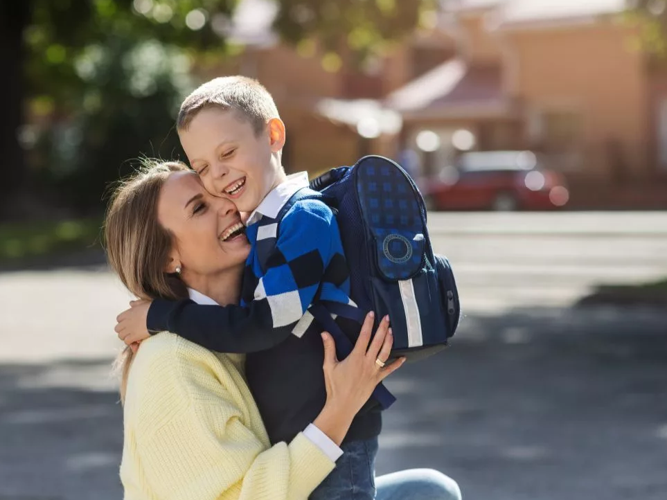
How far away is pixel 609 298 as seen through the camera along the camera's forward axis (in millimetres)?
13634

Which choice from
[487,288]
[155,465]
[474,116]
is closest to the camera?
[155,465]

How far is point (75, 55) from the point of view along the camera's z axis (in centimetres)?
3219

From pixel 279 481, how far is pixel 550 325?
32.3 feet

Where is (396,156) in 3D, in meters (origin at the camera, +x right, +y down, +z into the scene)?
(2.12, -3.13, 42.11)

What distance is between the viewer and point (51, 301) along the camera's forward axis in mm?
15198

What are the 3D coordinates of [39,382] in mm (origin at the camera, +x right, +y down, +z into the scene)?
(-2178, 984, 9323)

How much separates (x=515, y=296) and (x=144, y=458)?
1275 cm

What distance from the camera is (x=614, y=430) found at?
23.7ft

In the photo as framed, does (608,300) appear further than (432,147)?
No

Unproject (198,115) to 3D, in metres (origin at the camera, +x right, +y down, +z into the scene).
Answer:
(-0.29, -0.29, 2.68)

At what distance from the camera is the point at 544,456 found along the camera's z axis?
21.7 ft

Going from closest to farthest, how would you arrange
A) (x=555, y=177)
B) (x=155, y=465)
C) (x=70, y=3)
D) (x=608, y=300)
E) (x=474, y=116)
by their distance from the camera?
1. (x=155, y=465)
2. (x=608, y=300)
3. (x=70, y=3)
4. (x=555, y=177)
5. (x=474, y=116)

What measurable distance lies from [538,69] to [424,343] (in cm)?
3812

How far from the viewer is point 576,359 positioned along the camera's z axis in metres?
9.93

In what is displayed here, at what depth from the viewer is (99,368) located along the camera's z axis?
9959mm

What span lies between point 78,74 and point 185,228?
3537cm

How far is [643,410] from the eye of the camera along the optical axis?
7795 millimetres

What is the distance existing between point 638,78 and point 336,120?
34.5 ft

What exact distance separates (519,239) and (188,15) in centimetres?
1067

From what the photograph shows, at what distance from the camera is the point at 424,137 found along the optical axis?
4400 centimetres

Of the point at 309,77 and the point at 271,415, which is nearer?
the point at 271,415

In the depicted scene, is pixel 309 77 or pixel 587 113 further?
pixel 309 77
